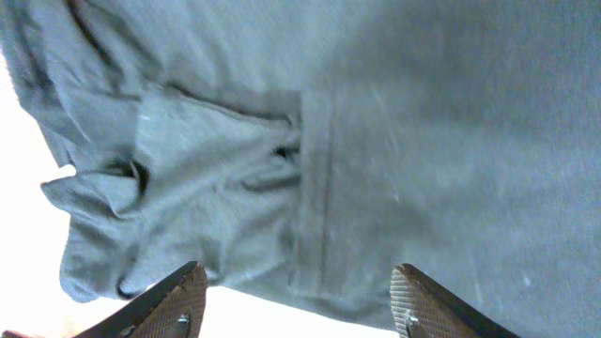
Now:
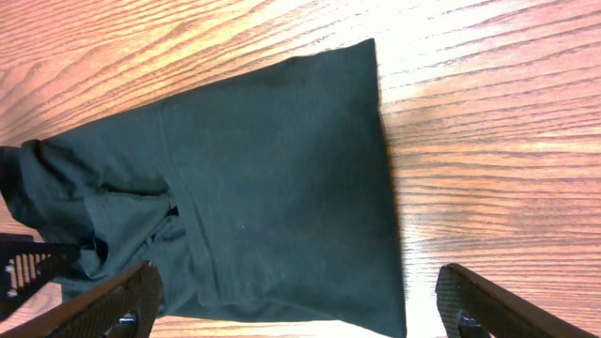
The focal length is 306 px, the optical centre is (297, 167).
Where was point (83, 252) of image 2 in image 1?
[112, 178]
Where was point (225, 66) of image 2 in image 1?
out of view
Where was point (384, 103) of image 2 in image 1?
out of view
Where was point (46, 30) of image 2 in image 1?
out of view
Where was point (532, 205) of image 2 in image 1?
out of view
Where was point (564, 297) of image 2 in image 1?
out of view
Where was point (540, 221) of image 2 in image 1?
out of view
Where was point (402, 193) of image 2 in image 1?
out of view
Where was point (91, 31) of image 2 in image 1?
out of view
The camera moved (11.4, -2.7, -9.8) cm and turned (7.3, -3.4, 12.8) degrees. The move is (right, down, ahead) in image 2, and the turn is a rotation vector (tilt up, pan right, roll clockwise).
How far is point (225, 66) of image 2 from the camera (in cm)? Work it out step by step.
Match in image 1: out of view, so can't triangulate
Depth by eye ≈ 24.6 cm
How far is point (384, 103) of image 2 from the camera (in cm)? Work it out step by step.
Match in image 1: out of view, so can't triangulate
Depth by eye ≈ 21.9 cm
